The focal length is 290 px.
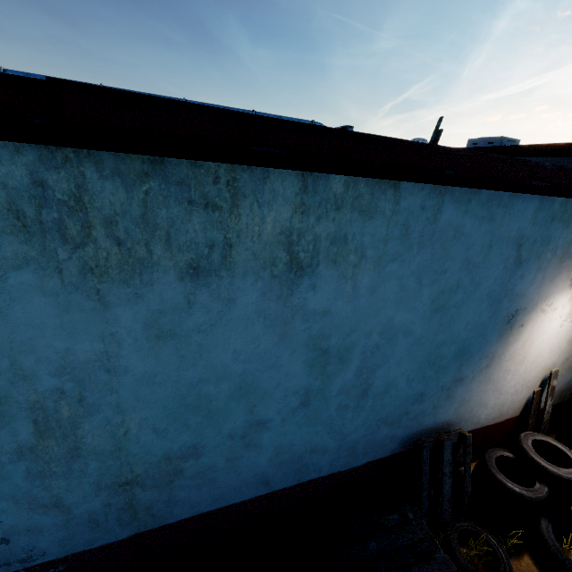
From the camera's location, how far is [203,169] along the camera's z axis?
1.66 metres

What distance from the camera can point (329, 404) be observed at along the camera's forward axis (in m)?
2.82

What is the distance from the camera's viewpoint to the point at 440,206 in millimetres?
2357

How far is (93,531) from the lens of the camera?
94.8 inches

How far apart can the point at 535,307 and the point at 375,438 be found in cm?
247

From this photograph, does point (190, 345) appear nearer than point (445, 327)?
Yes

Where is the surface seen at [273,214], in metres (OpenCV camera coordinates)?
(-0.09, -0.47, 1.91)

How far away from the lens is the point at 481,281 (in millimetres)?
2902

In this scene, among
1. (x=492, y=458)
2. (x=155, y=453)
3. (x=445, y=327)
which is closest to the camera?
(x=155, y=453)

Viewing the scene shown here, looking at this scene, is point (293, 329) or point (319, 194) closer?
point (319, 194)

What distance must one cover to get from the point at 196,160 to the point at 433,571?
423 cm

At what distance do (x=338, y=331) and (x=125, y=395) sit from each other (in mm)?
1707

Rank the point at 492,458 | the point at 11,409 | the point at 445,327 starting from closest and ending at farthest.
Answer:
the point at 11,409
the point at 445,327
the point at 492,458

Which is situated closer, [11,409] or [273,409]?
[11,409]

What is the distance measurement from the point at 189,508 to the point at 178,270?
7.77 feet

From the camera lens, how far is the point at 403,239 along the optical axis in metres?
2.36

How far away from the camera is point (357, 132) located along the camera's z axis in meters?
1.81

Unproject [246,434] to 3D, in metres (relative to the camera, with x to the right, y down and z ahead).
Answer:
(-0.36, 1.35, 2.59)

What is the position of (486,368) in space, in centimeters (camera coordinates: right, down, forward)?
(251, 103, 357)

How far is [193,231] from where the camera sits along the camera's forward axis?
177cm

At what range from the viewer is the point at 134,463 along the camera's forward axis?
229 cm

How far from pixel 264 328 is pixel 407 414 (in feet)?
7.51

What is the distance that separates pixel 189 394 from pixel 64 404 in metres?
0.79
